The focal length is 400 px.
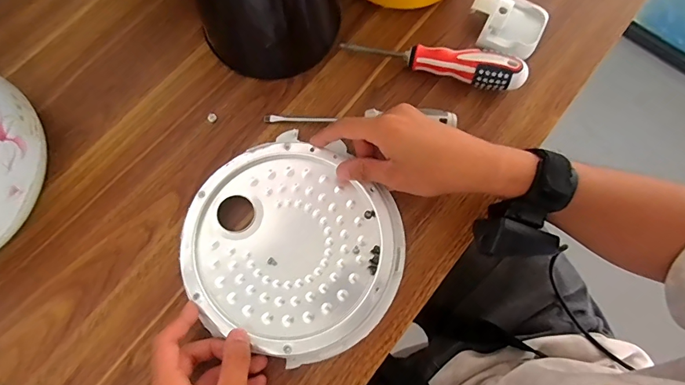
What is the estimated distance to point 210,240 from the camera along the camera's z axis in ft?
1.171

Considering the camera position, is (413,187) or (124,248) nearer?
(413,187)

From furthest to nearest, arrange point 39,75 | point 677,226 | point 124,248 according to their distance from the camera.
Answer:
point 39,75 > point 124,248 > point 677,226

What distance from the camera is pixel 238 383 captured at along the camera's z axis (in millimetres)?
294

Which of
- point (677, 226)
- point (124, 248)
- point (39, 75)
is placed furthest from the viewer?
point (39, 75)

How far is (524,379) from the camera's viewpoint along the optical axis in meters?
0.354

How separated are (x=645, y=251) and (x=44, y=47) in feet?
2.002

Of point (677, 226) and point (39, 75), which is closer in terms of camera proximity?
point (677, 226)

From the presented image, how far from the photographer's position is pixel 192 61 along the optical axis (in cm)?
42.6

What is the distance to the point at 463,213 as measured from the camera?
0.381 m

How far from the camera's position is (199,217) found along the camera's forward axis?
0.359 m

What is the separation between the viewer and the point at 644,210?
1.059 feet

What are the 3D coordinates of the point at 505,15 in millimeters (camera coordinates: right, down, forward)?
(174, -189, 432)

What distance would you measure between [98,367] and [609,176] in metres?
0.455

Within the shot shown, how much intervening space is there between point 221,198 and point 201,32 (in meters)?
0.191

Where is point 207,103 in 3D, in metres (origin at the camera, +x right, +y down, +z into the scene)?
(-0.139, -0.091, 0.414)

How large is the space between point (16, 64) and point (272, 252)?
33.4 centimetres

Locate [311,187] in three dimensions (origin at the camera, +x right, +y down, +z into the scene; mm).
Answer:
(-29, -5, 375)

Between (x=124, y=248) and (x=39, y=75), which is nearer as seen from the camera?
(x=124, y=248)

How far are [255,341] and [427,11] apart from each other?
1.262ft

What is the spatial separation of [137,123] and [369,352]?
1.033 ft

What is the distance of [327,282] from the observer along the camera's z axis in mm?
353

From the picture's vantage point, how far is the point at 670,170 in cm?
120.6
